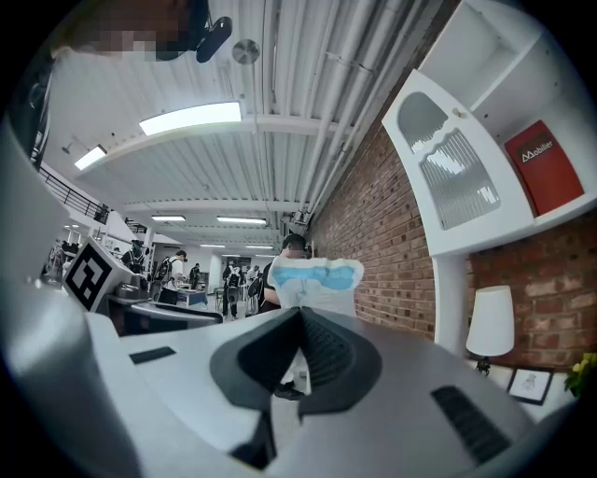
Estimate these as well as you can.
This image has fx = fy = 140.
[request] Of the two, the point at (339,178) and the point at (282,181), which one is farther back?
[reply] point at (282,181)
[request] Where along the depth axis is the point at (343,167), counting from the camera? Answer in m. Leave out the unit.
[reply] 1.71
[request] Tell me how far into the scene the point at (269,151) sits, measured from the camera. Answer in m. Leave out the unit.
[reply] 1.89
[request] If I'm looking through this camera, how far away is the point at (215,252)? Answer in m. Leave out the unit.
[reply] 4.33
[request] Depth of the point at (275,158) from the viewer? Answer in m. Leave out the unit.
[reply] 2.03
